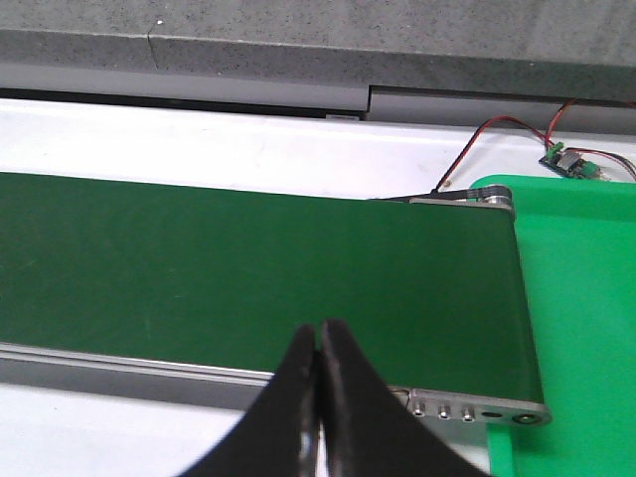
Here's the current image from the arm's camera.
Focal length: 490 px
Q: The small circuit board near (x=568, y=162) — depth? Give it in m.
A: 0.489 meters
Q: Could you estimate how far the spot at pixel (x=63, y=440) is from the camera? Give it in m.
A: 0.333 meters
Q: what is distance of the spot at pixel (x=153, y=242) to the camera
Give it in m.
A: 0.359 meters
